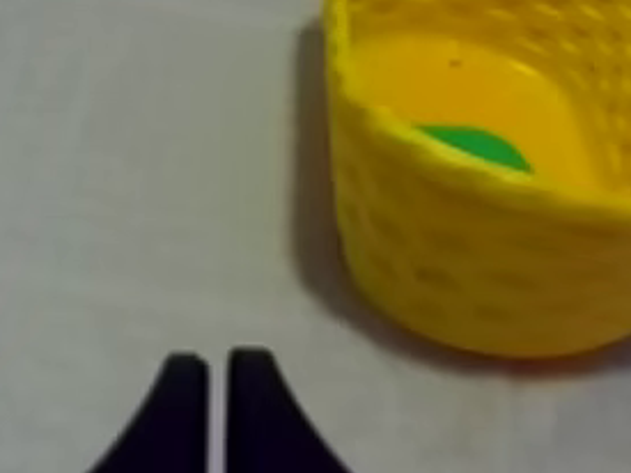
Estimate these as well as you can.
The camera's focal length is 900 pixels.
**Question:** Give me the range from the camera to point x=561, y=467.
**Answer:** 30.9 centimetres.

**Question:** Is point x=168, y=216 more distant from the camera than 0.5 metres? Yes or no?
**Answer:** No.

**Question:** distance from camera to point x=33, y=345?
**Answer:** 29.2 centimetres.

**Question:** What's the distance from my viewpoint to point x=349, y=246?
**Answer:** 32.6 centimetres.

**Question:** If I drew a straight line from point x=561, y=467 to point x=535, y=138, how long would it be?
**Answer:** 17.0 centimetres.

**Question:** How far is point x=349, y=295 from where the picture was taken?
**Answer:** 33.9 centimetres.

